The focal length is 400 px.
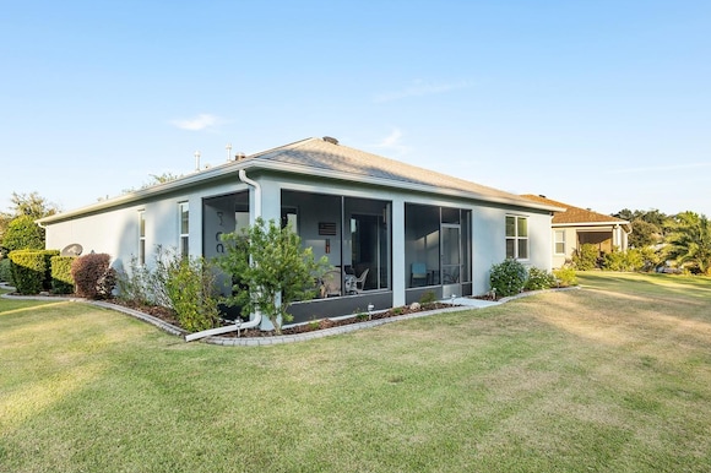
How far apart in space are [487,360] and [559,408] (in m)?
1.57

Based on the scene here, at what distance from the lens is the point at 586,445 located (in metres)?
3.11

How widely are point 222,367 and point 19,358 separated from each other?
2985mm

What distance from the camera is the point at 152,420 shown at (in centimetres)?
361

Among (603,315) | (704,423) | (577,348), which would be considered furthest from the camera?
(603,315)

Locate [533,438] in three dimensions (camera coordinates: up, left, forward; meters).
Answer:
(-1.64, -1.45, 3.23)

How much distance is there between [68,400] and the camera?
13.5 feet

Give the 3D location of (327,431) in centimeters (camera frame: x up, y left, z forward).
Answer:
(-164, 23, 336)

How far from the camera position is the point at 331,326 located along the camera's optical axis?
291 inches

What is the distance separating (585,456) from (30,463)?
159 inches

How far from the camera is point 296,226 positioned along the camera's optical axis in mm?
10597

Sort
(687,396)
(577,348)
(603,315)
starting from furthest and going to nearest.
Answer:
(603,315), (577,348), (687,396)

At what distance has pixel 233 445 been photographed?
3147mm

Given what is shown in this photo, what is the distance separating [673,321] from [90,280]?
48.2ft

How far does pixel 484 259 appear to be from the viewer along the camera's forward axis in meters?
12.0

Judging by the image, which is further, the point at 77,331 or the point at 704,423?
the point at 77,331

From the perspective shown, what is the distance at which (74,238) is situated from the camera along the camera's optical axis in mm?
16142

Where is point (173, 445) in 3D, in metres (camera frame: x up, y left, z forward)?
(-1.64, 1.42, 3.16)

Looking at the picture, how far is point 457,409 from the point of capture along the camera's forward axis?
378 cm

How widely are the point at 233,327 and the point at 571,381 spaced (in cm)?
503

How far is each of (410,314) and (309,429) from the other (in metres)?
5.62

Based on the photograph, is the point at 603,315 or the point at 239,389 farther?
the point at 603,315

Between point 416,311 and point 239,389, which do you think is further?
point 416,311
